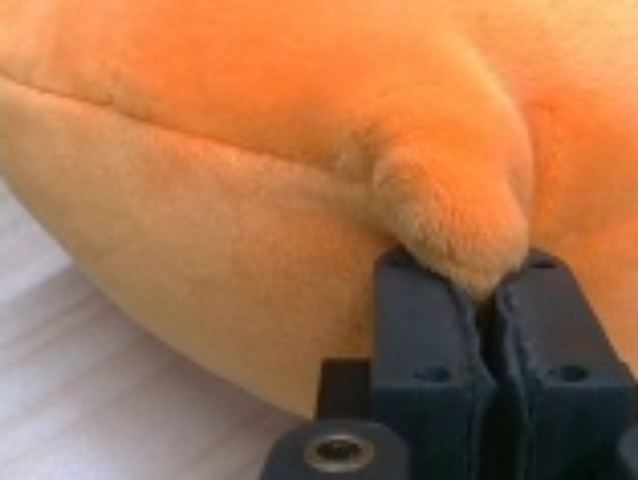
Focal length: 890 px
Prompt: Of the spot at pixel (x=164, y=323) and the spot at pixel (x=497, y=449), which one is farther from the camera? Use a full sentence.
Response: Between the spot at pixel (x=164, y=323) and the spot at pixel (x=497, y=449), the one that lies farther from the camera is the spot at pixel (x=164, y=323).

Prompt: How far does the camera sit from the spot at pixel (x=229, y=449)? Use a full sentence.
Response: The distance between the lens and the spot at pixel (x=229, y=449) is 16.3 cm.

Prompt: Estimate how far from the lens the spot at pixel (x=436, y=185) is. Use a full sentence.
Response: The camera's distance to the spot at pixel (x=436, y=185) comes out to 9.3 cm.

Prompt: What is the depth value of the spot at pixel (x=611, y=58)? Use a full sentence.
Response: The image puts the spot at pixel (x=611, y=58) at a depth of 12.2 cm.

Prompt: Estimate the camera's range to the spot at pixel (x=347, y=254). Use a full sentence.
Response: The image puts the spot at pixel (x=347, y=254) at a depth of 10.5 cm.

Prompt: the depth at the spot at pixel (x=144, y=189)? Use a full sentence.
Response: Looking through the camera, the spot at pixel (x=144, y=189) is about 11.7 cm away.

